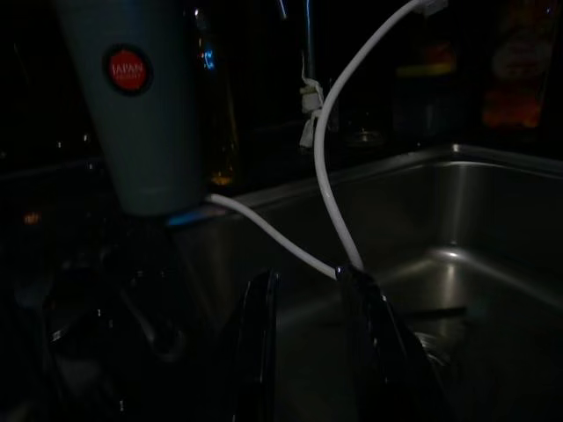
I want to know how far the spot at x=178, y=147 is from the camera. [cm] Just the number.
41.3

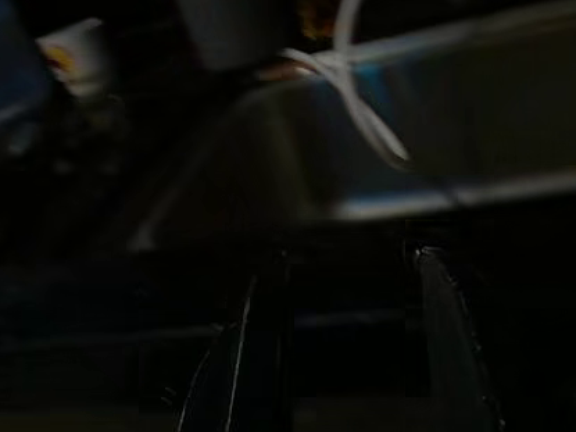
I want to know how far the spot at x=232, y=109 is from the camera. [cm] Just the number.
61.7

